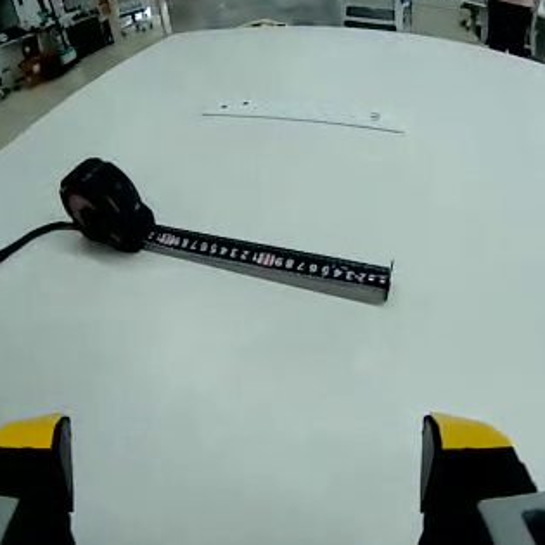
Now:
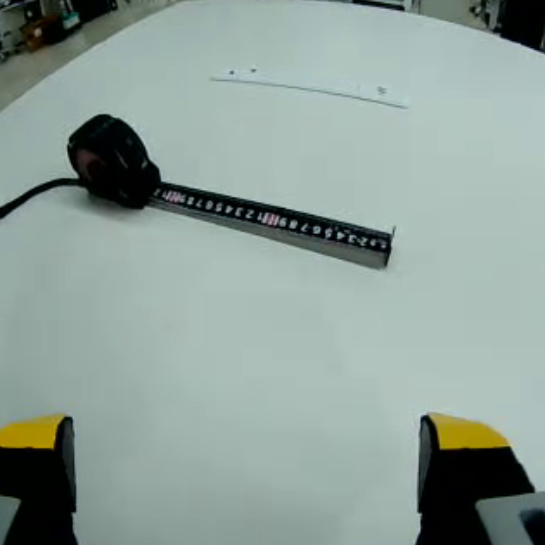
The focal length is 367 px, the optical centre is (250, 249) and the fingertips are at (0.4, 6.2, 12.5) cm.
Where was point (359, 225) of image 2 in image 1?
[356, 261]
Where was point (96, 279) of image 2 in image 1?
[92, 324]
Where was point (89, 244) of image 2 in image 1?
[85, 288]
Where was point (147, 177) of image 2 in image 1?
[141, 220]
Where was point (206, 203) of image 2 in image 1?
[201, 245]
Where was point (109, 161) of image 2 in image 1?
[101, 207]
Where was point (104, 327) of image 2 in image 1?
[102, 372]
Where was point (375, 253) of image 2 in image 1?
[374, 289]
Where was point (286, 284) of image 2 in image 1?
[284, 325]
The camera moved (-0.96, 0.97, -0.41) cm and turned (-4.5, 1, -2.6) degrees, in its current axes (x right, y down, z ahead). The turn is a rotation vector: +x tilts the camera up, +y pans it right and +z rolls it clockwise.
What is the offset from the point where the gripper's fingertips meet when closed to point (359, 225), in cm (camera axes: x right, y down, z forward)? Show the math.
In image 1: (356, 261)
Lens distortion: small
Corrected for the turn = (356, 261) rotated by (4.5, -1, 2.6) degrees = (349, 237)
Shift in y = 237 - 225 = 12 px
Pixels from centre = 237 - 249 = -12 px
Depth = (focal length * move down - pixels from centre * move ahead) / shift = (367 * 0.97 - (-12) * (-0.41)) / 12 = (355.99 - 4.92) / 12 = 351.07 / 12 = 29.3 cm
Right of the camera ~ 8.9 cm
Down from the camera ~ -1.9 cm
From the fingertips = (right, down, depth) - fingertips = (8.9, -1.9, 29.3) - (0.4, 6.2, 12.5) = (8.5, -8.1, 16.8) cm
Between the fingers? no
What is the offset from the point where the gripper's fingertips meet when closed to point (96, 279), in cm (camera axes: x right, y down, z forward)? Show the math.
In image 1: (92, 324)
Lens distortion: too large to triangulate
Depth ~ 29.6 cm
Right of the camera ~ -13.3 cm
Down from the camera ~ 2.6 cm
From the fingertips = (right, down, depth) - fingertips = (-13.3, 2.6, 29.6) - (0.4, 6.2, 12.5) = (-13.7, -3.6, 17.1) cm
Between the fingers? no
